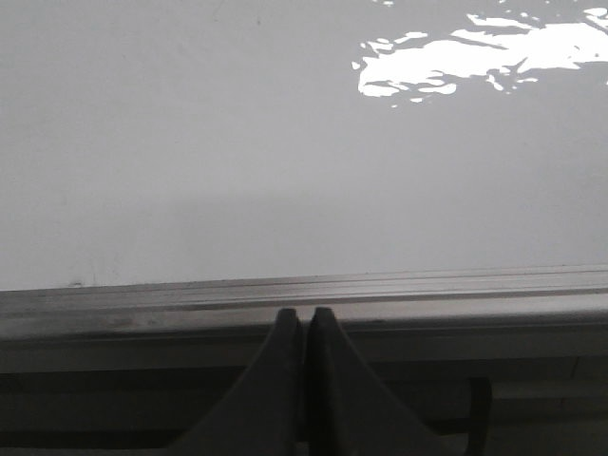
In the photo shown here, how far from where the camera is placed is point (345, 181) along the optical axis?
199 millimetres

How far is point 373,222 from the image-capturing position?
0.644 ft

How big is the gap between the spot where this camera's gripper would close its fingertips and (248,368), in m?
0.034

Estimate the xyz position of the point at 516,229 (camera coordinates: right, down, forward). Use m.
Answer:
(0.087, 0.008, 0.193)

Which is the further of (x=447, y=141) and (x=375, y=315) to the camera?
(x=447, y=141)

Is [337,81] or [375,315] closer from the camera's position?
[375,315]

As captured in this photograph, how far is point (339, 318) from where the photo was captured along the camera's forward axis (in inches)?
6.97

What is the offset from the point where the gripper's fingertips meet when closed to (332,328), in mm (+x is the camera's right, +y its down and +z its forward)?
(6, -8, -17)

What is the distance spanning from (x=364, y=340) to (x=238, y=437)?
0.116m

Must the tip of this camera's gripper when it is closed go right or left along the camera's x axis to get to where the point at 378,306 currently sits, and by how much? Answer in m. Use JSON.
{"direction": "right", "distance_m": 0.028}

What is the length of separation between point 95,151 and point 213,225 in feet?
0.200

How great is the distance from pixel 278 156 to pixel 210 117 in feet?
0.109

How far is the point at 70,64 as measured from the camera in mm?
207

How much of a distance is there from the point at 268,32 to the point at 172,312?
12.3 centimetres

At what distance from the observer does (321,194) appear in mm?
198

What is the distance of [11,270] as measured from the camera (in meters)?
0.195

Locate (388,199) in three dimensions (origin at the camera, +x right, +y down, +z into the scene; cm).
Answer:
(3.5, -0.4, 19.9)

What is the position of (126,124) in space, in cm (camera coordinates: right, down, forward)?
(-7.6, -3.6, 20.1)

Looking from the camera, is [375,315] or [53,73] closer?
[375,315]

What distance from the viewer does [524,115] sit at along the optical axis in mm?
206

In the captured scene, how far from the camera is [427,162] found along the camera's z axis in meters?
0.203

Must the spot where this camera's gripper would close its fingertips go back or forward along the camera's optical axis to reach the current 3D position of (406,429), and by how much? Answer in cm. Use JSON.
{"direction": "back", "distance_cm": 5.0}

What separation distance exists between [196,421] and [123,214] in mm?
97

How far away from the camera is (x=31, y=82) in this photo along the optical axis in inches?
8.17
